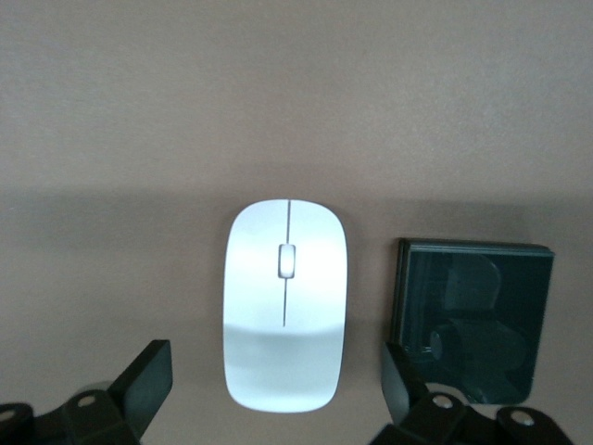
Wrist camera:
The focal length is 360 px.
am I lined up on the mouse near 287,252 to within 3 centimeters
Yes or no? No
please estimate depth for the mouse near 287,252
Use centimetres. Approx. 16.1 centimeters
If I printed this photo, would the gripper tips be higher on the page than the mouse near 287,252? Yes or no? No
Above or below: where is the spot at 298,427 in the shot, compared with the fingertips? Below
